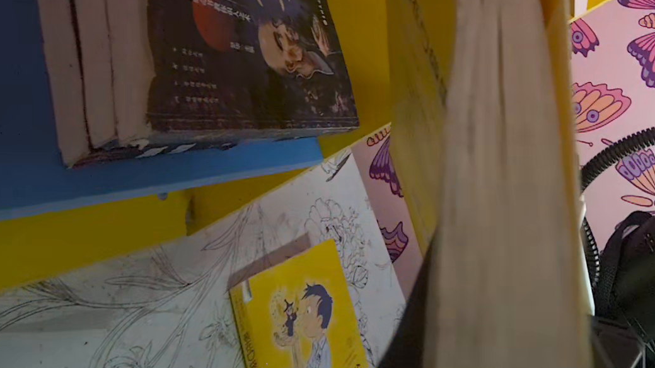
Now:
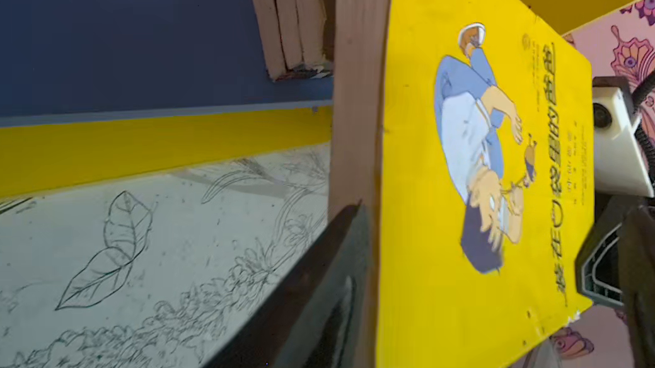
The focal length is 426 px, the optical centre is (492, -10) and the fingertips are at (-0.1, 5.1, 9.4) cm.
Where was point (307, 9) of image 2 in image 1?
[127, 64]
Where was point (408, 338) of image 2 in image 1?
out of view
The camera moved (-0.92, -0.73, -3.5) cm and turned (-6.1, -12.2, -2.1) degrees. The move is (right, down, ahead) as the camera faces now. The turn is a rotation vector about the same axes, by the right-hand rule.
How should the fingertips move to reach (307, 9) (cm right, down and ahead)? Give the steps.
In image 1: (127, 64)
Lens distortion: small
Corrected for the turn = (127, 64) rotated by (6.1, 12.2, 2.1) degrees = (263, 1)
Parallax in x = 263 - 307 = -44 px
Pixels from centre = 263 - 492 = -229 px
Depth = (focal length × move right - pixels from centre × move ahead) / parallax = (426 × (-0.92) - (-229) × (-3.5)) / (-44) = (-391.92 - 801.5) / (-44) = -1193.42 / (-44) = 27.1 cm
Right of the camera = (x - centre x) × depth / focal length = (307 - 492) × 27.1 / 426 = -11.8 cm
Down from the camera = (y - centre y) × depth / focal length = (9 - (-10)) × 27.1 / 426 = 1.2 cm
Offset = (right, down, depth) - fingertips = (-11.8, 1.2, 27.1) - (-0.1, 5.1, 9.4) = (-11.7, -3.9, 17.7) cm
Would the fingertips close on that exact spot? no
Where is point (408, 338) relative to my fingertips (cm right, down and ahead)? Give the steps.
In image 1: out of view, so can't triangulate
Depth by eye ≈ 11.7 cm
Right of the camera ≈ -2.3 cm
Down from the camera ≈ 9.0 cm
Offset = (right, down, depth) - fingertips = (-2.3, 9.0, 11.7) - (-0.1, 5.1, 9.4) = (-2.2, 3.9, 2.3) cm
Would the fingertips close on that exact spot? no
